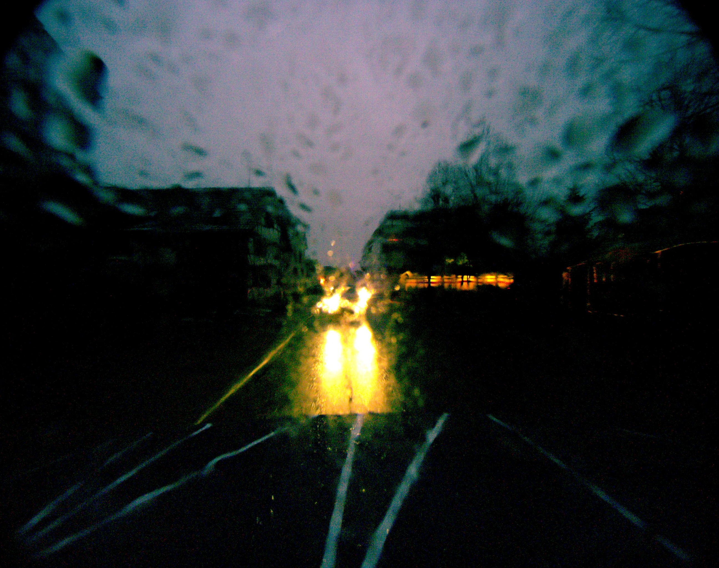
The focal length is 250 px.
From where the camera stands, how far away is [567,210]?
15.6 metres

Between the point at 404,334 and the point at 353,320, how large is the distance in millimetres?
3873

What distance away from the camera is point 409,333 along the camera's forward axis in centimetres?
850

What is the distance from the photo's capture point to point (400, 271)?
39170 mm

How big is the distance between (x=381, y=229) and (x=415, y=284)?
10.4m

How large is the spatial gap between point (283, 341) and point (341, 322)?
3.92m

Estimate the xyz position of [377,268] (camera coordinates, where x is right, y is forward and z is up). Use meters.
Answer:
(2.97, 43.93, 3.25)

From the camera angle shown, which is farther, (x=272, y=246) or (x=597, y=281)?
(x=272, y=246)

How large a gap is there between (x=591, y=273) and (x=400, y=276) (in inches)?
1231

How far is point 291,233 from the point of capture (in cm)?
2532

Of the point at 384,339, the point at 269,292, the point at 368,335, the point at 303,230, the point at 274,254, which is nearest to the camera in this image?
the point at 384,339

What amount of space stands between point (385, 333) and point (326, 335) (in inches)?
79.7

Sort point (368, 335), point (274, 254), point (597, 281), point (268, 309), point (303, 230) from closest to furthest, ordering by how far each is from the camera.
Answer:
point (368, 335)
point (597, 281)
point (268, 309)
point (274, 254)
point (303, 230)

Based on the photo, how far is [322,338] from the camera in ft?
26.6

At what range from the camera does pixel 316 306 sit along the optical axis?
20059mm

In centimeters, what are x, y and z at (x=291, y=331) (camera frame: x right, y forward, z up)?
(-257, 933, -165)

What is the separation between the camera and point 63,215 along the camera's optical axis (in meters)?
6.32

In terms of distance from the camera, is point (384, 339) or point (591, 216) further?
point (591, 216)

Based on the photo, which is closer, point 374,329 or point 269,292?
point 374,329

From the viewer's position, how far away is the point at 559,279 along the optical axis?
54.2ft

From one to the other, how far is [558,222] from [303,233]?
2449 centimetres

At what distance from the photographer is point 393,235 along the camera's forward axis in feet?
133

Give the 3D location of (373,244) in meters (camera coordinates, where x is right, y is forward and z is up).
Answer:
(2.40, 49.56, 8.38)
